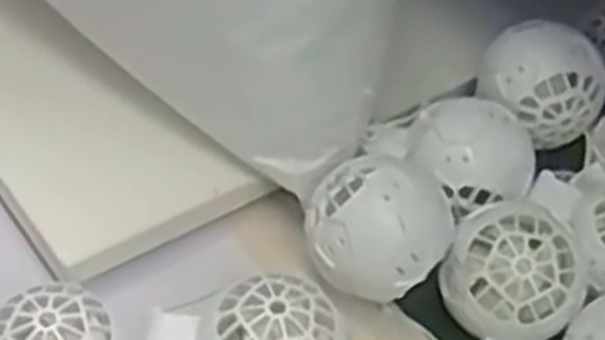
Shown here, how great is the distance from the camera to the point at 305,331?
1.372 ft

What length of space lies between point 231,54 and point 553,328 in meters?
0.18

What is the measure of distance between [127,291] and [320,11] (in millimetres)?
151

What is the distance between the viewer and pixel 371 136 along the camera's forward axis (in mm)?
517

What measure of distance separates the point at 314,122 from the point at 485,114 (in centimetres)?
8.3

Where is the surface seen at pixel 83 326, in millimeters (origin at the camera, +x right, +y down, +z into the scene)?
(-83, 60, 412)

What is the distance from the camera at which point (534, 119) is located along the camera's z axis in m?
0.53

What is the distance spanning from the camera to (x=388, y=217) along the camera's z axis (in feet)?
1.49

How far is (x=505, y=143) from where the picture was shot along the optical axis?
499 millimetres

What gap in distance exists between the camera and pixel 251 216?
1.674ft

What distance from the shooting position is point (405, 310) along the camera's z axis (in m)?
0.48

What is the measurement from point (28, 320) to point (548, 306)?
0.21m

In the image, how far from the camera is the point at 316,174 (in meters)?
0.49

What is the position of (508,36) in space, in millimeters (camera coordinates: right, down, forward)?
(102, -66, 539)

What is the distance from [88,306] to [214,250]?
3.69 inches

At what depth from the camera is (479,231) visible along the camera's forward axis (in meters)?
0.47

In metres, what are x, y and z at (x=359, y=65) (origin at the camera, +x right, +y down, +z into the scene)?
(0.025, -0.046, 0.481)
